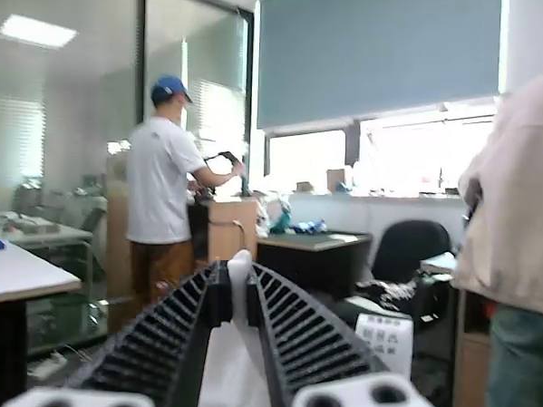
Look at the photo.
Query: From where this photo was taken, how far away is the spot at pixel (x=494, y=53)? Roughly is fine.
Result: 198cm
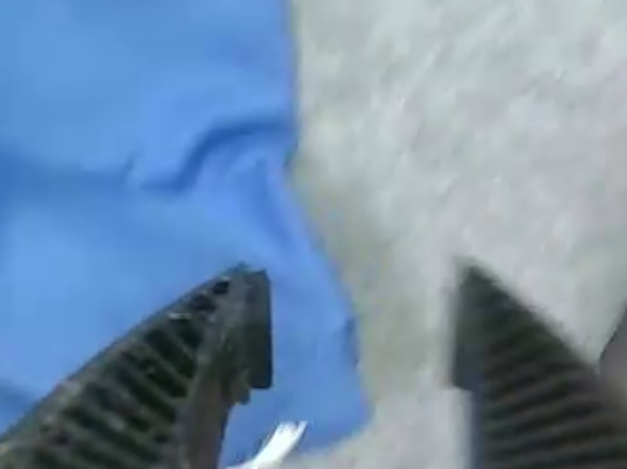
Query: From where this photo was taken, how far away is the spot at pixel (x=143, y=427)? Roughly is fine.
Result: 10cm
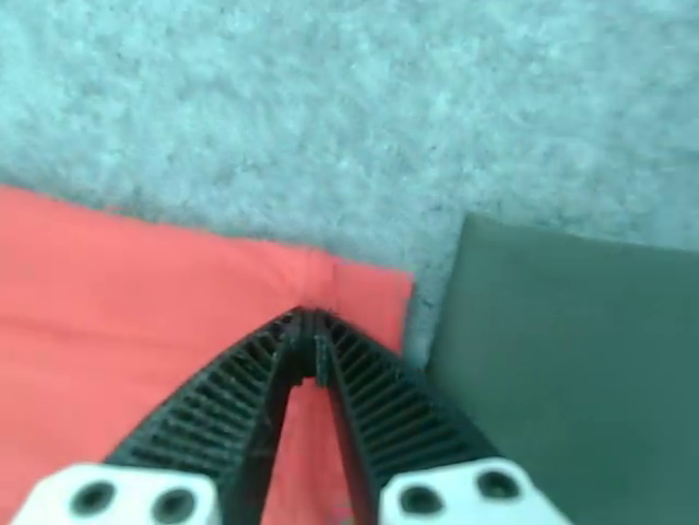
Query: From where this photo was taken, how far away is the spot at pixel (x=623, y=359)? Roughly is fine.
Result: 12cm
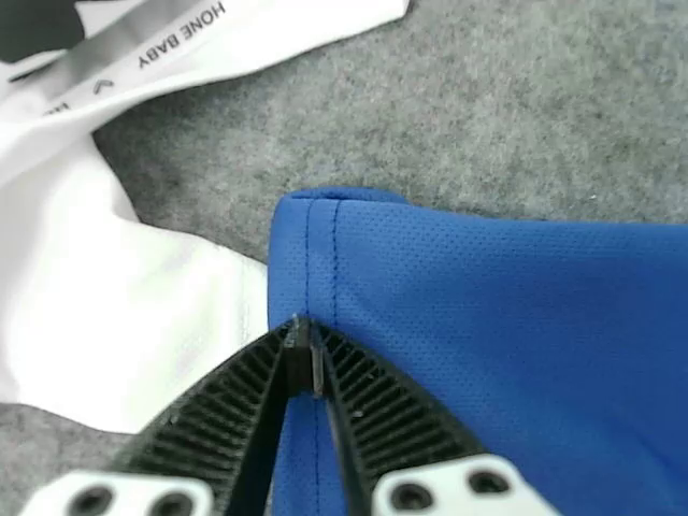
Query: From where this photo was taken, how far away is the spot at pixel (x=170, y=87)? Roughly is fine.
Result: 12cm
